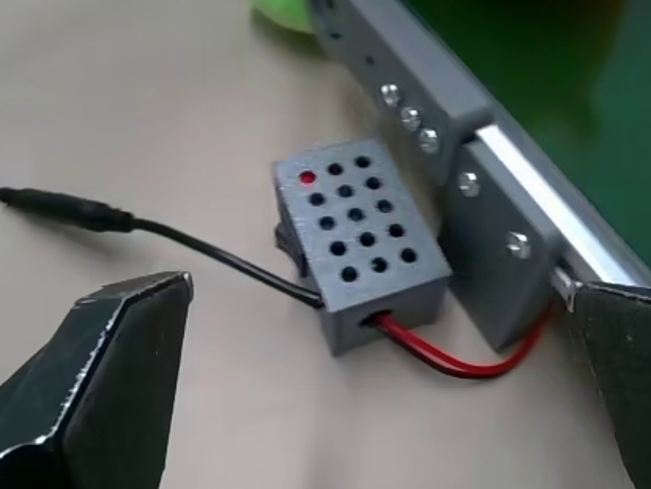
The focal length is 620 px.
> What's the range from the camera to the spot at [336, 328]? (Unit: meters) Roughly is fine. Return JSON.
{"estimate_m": 0.19}
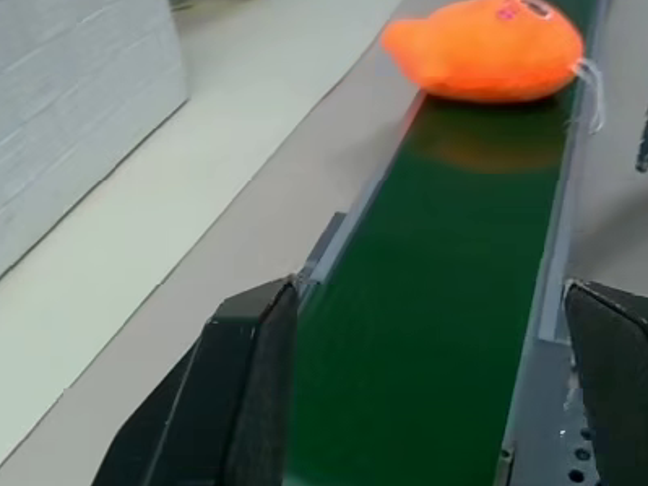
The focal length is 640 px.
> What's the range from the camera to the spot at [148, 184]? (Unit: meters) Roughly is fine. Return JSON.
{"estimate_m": 0.41}
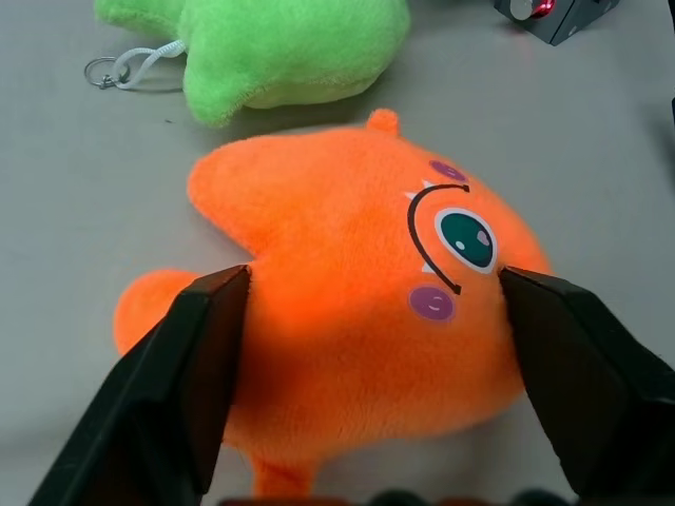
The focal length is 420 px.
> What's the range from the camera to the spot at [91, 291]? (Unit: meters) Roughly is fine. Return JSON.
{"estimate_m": 0.12}
